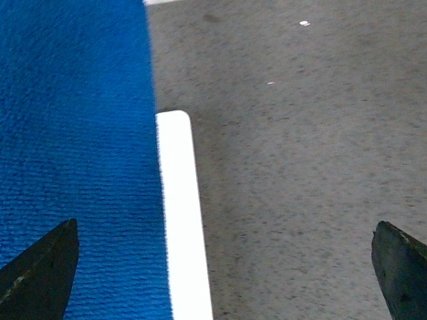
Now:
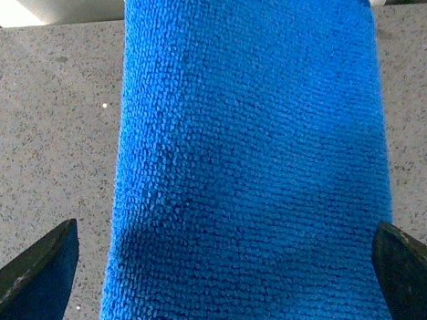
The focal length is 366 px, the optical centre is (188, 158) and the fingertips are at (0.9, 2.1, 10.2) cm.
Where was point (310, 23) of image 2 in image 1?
[85, 9]
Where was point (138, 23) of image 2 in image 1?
out of view
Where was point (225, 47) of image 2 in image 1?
[7, 31]
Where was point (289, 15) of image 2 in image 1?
[65, 4]
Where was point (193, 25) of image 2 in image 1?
out of view
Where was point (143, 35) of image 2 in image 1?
out of view
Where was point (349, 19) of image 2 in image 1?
[120, 4]
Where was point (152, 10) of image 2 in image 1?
out of view
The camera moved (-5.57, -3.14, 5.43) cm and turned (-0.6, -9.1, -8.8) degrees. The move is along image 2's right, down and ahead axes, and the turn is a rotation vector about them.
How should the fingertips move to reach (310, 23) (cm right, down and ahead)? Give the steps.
In image 1: (85, 9)
Lens distortion: small
With the camera's turn undone = (85, 9) rotated by (0.6, 9.1, 8.8) degrees = (168, -1)
Shift in x = 168 - 310 = -142 px
Pixels from centre = 168 - 188 = -20 px
Depth = (focal length × move right - pixels from centre × move ahead) / shift = (366 × (-5.57) - (-20) × 5.43) / (-142) = (-2038.62 - (-108.6)) / (-142) = -1930.02 / (-142) = 13.6 cm
Right of the camera = (x - centre x) × depth / focal length = (310 - 188) × 13.6 / 366 = 4.5 cm
Down from the camera = (y - centre y) × depth / focal length = (23 - 158) × 13.6 / 366 = -5.0 cm
Offset = (right, down, depth) - fingertips = (4.5, -5.0, 13.6) - (0.9, 2.1, 10.2) = (3.6, -7.1, 3.4) cm
Between the fingers? no
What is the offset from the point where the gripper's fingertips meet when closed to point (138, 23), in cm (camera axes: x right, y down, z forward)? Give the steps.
In image 1: out of view, so can't triangulate
Estimated depth ≈ 12.1 cm
Right of the camera = (x - centre x) × depth / focal length = (138 - 188) × 12.1 / 366 = -1.7 cm
Down from the camera = (y - centre y) × depth / focal length = (23 - 158) × 12.1 / 366 = -4.5 cm
Offset = (right, down, depth) - fingertips = (-1.7, -4.5, 12.1) - (0.9, 2.1, 10.2) = (-2.6, -6.6, 1.9) cm
Between the fingers? no
